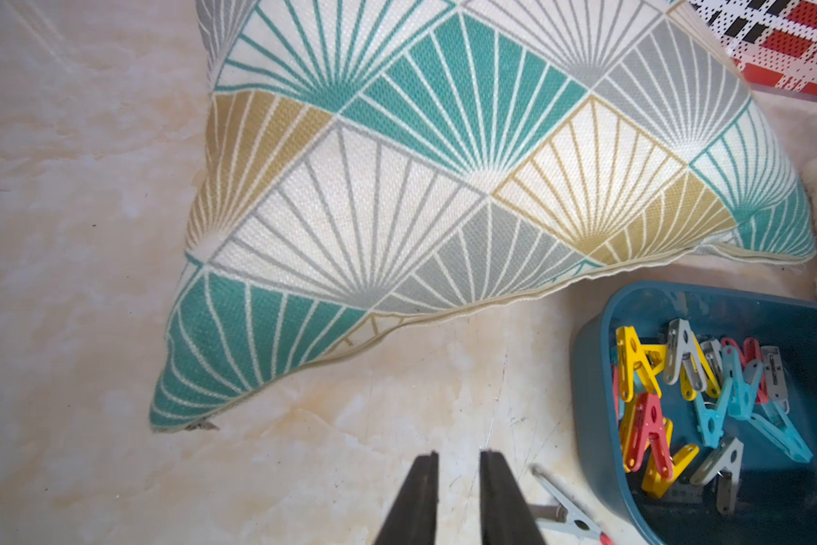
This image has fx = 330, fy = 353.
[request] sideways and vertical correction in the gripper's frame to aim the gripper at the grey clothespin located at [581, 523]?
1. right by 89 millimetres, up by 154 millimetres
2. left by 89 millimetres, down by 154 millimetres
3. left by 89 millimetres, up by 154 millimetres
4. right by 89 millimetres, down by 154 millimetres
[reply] 4.
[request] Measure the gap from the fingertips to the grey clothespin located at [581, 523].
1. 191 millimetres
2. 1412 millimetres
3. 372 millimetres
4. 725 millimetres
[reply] 1.
